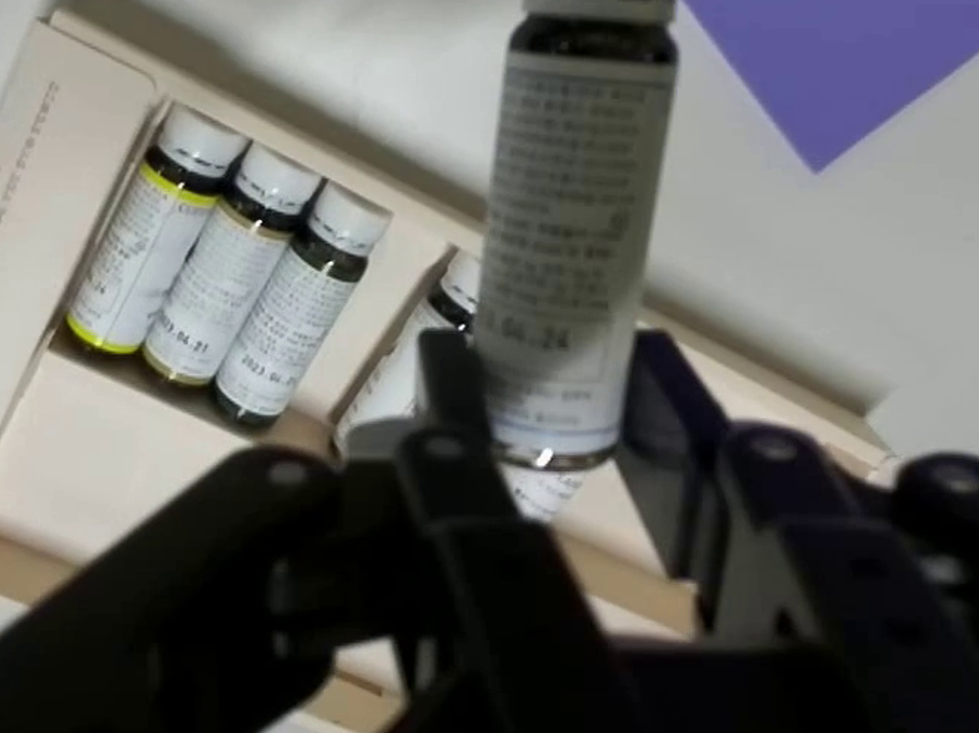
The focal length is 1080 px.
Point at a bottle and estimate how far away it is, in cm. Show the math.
Position in the image: (324, 263)
Edges: (263, 290), (330, 328)
Size in pixels = √((330 - 263)² + (328 - 290)²) = 77 px
Actual size ≈ 2.2 cm
Depth = focal length · actual size / size in pixels = 1080 · 2.2 / 77 = 30.9 cm
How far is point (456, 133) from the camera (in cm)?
32.0
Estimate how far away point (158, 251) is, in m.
0.304
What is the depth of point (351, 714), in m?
0.381
